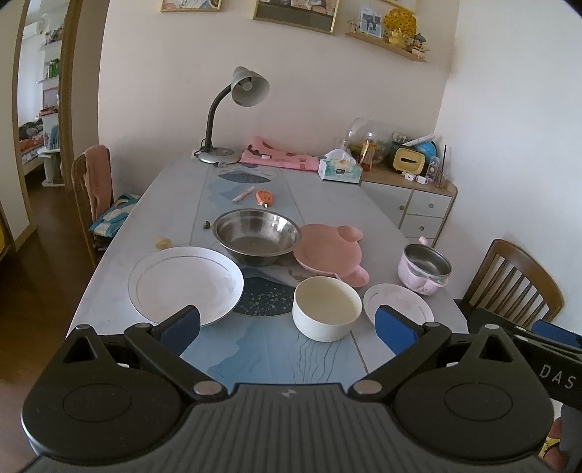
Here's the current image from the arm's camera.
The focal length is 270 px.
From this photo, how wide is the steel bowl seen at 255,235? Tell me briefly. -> About 7.1 inches across.
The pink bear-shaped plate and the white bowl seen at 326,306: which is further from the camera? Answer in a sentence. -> The pink bear-shaped plate is further away.
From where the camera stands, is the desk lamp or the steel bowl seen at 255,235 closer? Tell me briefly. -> the steel bowl
